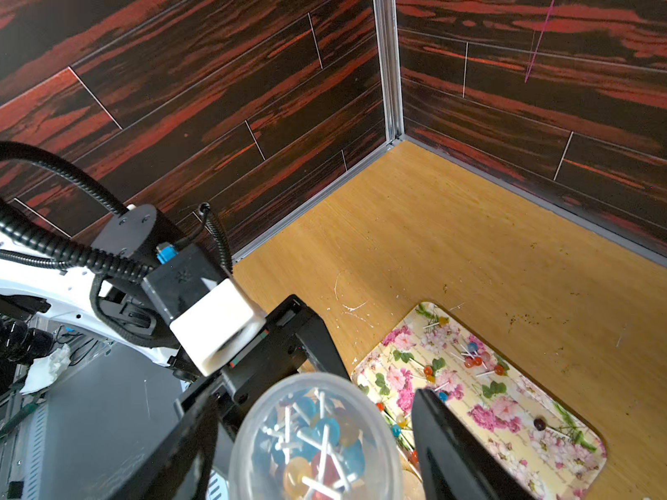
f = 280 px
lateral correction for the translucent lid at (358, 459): right 1.6 centimetres
